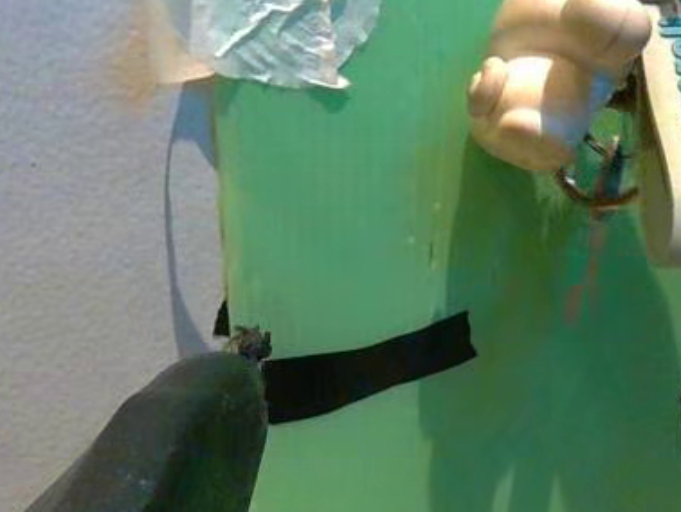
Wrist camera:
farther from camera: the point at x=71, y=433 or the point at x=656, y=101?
The point at x=71, y=433.
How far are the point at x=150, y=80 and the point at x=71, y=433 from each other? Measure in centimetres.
About 8 centimeters.
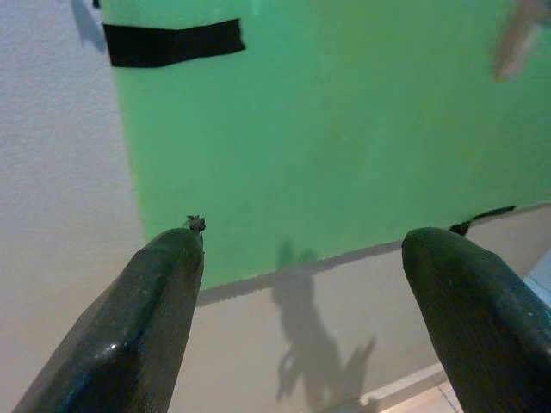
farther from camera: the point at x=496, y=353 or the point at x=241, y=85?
The point at x=241, y=85.
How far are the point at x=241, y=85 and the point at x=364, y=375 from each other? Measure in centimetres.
About 59 centimeters.
